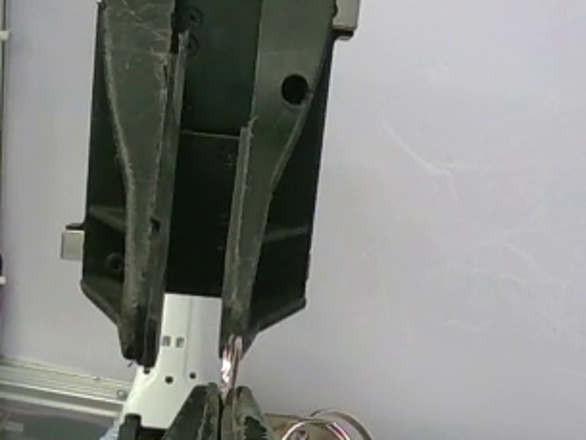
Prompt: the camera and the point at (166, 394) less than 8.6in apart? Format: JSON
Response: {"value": false}

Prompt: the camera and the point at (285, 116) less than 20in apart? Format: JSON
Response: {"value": true}

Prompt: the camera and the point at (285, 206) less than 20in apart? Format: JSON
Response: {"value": true}

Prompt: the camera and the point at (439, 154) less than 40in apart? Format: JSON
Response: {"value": true}

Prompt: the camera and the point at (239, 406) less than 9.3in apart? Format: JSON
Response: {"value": true}

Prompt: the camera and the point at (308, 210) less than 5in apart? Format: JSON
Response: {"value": false}

